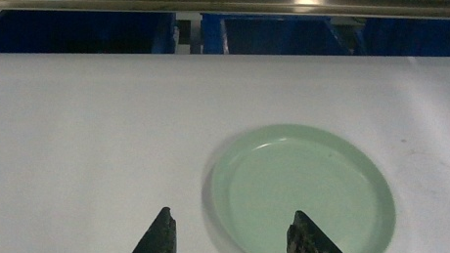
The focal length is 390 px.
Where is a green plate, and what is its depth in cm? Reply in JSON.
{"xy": [281, 169], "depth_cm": 42.9}
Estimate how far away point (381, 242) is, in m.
0.365
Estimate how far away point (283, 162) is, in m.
0.436
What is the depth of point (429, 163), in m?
0.445
